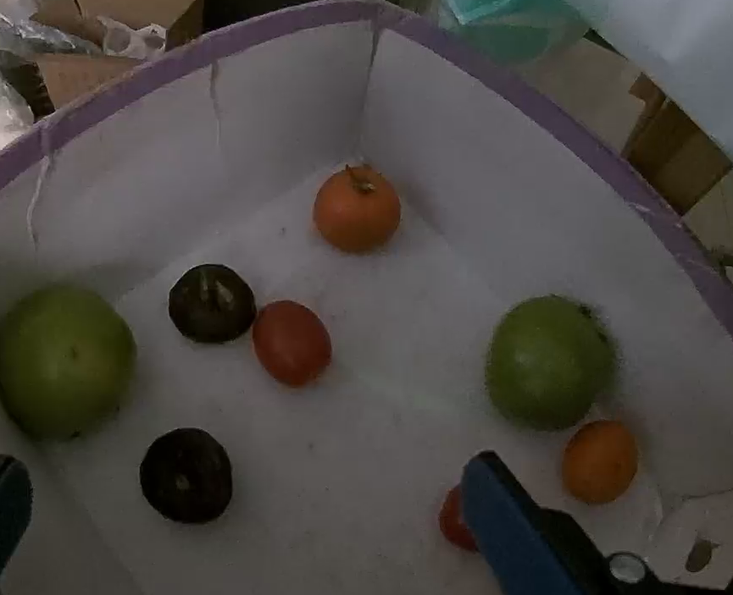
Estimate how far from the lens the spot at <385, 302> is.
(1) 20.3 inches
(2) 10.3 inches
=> 2
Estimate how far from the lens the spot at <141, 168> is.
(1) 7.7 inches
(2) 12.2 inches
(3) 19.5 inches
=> 1
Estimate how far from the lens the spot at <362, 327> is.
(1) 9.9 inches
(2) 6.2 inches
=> 1
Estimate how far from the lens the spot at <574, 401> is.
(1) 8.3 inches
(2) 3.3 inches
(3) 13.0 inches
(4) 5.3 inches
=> 1
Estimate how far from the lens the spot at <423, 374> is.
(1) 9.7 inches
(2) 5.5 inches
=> 1
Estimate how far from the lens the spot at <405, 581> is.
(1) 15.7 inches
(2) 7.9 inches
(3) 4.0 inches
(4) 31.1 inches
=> 2
